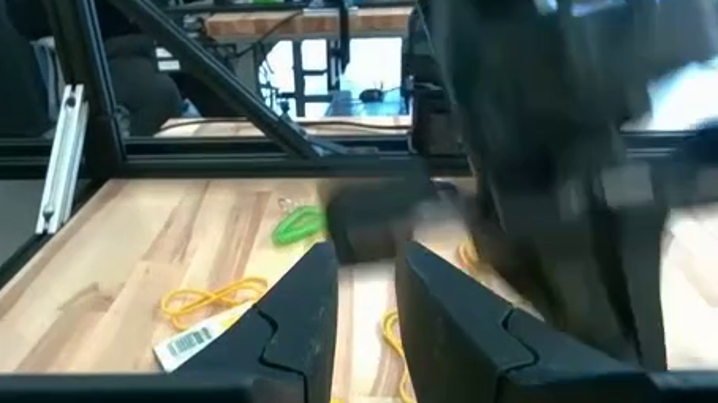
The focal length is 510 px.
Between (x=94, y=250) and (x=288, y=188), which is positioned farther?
(x=288, y=188)

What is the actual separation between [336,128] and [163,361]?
37.8cm

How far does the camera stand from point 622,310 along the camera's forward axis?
0.583ft

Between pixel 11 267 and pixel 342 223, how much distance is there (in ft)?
1.21

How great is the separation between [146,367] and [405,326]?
0.891 feet

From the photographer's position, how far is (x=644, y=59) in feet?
0.49

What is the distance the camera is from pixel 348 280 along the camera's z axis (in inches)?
15.51

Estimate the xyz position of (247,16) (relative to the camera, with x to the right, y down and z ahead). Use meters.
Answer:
(-0.342, -0.567, 1.537)

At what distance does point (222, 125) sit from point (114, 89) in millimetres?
137

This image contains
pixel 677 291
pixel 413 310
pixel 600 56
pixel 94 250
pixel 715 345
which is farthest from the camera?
pixel 94 250

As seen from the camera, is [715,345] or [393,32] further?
[393,32]

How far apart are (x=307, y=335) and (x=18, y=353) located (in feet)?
1.14

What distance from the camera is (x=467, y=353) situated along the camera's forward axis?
72mm

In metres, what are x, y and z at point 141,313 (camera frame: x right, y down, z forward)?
(-0.155, 0.080, 0.360)

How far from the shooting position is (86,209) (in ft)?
1.61

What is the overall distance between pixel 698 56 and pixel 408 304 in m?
0.12

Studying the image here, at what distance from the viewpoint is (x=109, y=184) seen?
54.0cm

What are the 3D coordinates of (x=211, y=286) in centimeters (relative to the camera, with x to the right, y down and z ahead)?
(-11.3, 6.4, 38.6)

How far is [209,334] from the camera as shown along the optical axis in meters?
0.33

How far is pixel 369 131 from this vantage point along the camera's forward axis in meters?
0.61

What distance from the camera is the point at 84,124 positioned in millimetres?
504

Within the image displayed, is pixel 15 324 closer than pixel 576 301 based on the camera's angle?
No

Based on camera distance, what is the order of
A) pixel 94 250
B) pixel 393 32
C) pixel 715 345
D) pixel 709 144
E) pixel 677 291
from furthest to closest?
pixel 393 32 → pixel 94 250 → pixel 677 291 → pixel 715 345 → pixel 709 144
